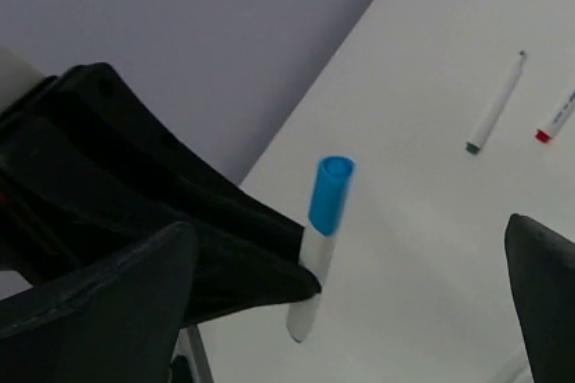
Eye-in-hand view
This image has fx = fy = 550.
- how much further does the gripper need to advance to be level with the white pen at <574, 98>
Measure in centimetres. Round it. Answer in a sentence.
- In the gripper's forward direction, the gap from the tips to the white pen at <574, 98> measures 25 cm.
- camera to the blue cap at <333, 169> distance pls
Measure in centimetres. Round it. Answer in a sentence.
- Seen from the camera, the blue cap at <333, 169> lies at a depth of 18 cm.
- Is the white pen at <574, 98> leftwards compared to the claw? Reply YES or NO.
- NO.
